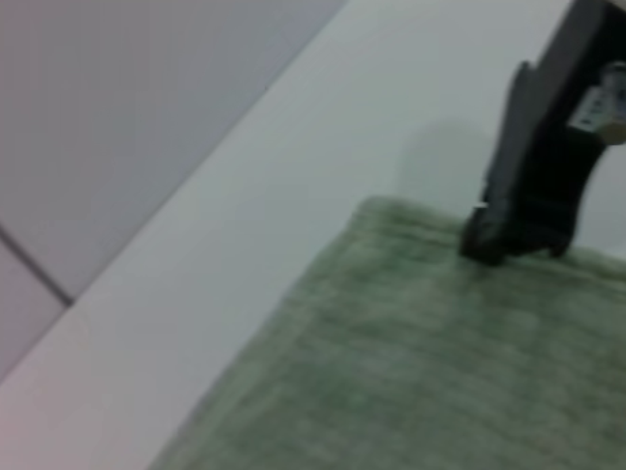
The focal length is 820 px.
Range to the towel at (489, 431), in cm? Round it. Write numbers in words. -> Thirty-one centimetres
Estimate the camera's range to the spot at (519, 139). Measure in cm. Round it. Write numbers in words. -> Thirty centimetres
